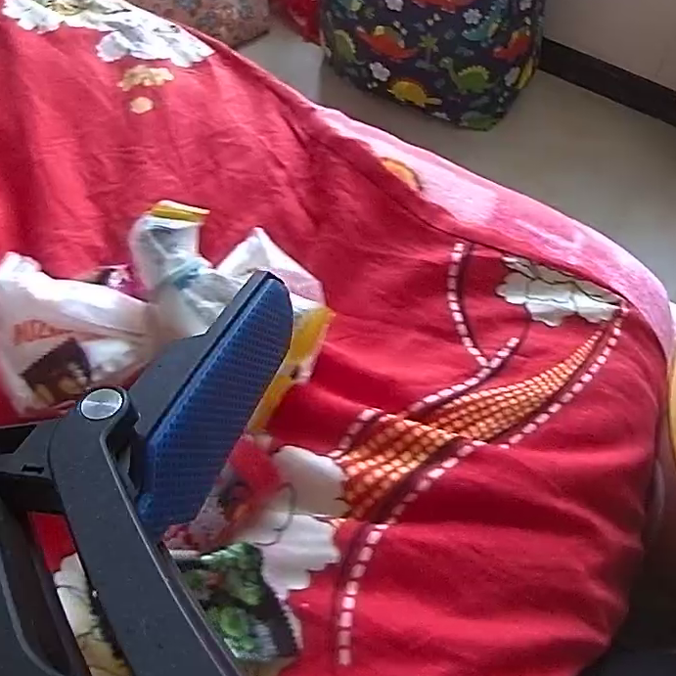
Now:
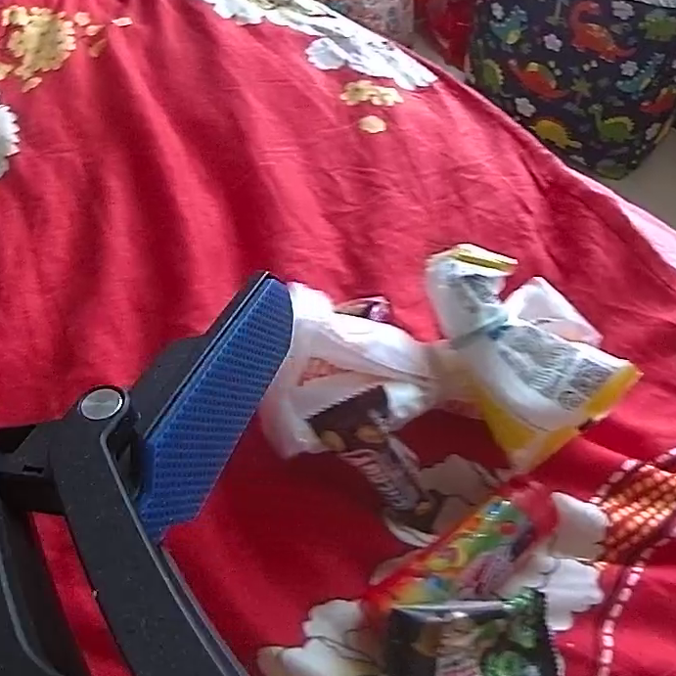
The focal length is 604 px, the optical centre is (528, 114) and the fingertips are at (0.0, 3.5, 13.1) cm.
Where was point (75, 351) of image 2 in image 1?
out of view
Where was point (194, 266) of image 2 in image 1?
out of view
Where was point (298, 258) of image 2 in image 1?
[58, 239]
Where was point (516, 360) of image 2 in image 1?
[204, 308]
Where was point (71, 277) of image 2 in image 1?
out of view
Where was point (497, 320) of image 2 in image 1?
[182, 269]
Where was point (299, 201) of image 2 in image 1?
[66, 186]
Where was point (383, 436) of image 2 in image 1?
[84, 387]
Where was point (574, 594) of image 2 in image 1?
[308, 551]
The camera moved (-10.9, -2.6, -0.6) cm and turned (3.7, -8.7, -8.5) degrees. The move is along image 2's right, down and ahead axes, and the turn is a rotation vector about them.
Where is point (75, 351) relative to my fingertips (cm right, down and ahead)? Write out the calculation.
Match in image 1: out of view, so can't triangulate
Depth ≈ 19.8 cm
Right of the camera ≈ -20.3 cm
Down from the camera ≈ 10.7 cm
From the fingertips = (right, down, depth) - fingertips = (-20.3, 10.7, 19.8) - (0.0, 3.5, 13.1) = (-20.3, 7.2, 6.7) cm
Would closing now pinch that exact spot? no
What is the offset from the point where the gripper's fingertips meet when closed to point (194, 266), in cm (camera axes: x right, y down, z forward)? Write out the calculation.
Match in image 1: out of view, so can't triangulate
Depth ≈ 25.3 cm
Right of the camera ≈ -16.2 cm
Down from the camera ≈ 7.4 cm
From the fingertips = (right, down, depth) - fingertips = (-16.2, 7.4, 25.3) - (0.0, 3.5, 13.1) = (-16.2, 3.9, 12.2) cm
Would closing now pinch that exact spot? no
